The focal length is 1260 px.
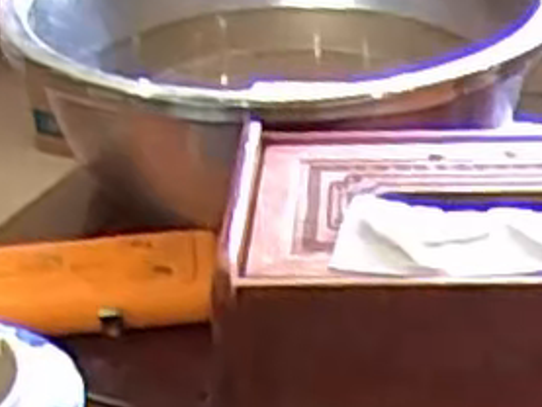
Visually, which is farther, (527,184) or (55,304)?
(55,304)

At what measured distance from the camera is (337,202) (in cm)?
51.8

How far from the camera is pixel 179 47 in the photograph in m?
0.814

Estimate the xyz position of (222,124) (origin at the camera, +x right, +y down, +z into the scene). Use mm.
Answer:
(-23, -37, 597)

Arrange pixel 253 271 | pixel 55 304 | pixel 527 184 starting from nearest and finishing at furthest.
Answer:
pixel 253 271 < pixel 527 184 < pixel 55 304

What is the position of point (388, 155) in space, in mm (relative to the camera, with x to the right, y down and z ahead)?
(52, -21, 557)

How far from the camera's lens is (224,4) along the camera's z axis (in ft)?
2.771

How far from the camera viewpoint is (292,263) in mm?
476

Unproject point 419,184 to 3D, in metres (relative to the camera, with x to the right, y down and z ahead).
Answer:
(0.064, -0.008, 0.537)

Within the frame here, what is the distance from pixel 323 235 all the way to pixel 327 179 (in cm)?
4.8

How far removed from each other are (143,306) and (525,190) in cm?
19.8

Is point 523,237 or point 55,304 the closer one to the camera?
point 523,237

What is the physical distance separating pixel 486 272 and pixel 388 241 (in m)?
0.039

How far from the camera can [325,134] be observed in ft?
1.874

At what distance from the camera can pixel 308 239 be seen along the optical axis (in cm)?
49.2

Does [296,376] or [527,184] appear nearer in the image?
[296,376]

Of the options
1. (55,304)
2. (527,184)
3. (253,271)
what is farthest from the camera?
(55,304)

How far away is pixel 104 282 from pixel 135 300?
0.71 inches

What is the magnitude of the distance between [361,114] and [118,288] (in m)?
0.147

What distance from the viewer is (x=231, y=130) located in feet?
1.962

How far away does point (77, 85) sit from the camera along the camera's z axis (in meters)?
0.622

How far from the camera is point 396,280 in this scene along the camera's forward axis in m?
0.465

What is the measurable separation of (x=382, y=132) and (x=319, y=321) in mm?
129
